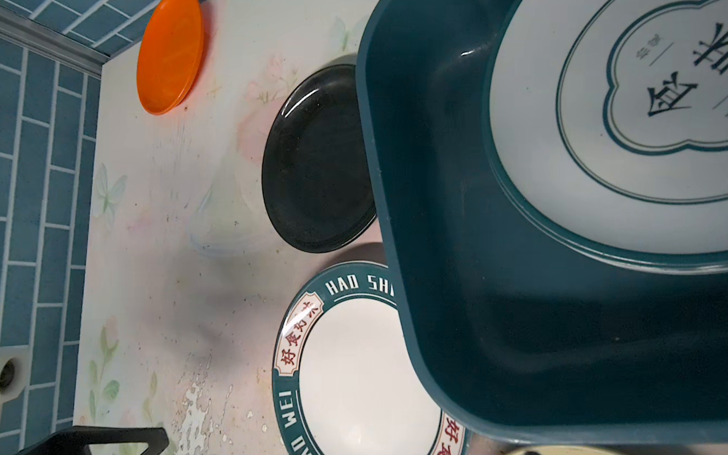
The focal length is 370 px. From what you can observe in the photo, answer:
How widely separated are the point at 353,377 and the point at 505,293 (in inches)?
5.49

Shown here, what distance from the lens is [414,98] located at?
0.890ft

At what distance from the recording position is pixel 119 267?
55.1 cm

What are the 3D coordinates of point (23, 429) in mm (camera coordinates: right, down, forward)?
(-556, 310, 581)

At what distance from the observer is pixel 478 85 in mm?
267

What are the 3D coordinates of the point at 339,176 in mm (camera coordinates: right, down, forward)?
(-20, -39, 324)

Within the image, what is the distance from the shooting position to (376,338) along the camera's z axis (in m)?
0.291

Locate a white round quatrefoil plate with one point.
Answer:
(685,88)

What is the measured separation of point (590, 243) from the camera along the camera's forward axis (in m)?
0.186

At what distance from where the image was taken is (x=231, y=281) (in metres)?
0.402

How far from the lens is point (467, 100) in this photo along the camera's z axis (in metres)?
0.270

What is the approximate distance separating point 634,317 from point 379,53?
0.680 ft

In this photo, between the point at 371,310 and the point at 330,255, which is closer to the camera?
the point at 371,310

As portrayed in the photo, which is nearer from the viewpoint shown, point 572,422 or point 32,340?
point 572,422

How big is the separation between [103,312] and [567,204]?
2.123 ft

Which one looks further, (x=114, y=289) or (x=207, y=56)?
(x=114, y=289)

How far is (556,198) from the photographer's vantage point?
0.201 m

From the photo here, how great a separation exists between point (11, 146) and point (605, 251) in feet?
2.651
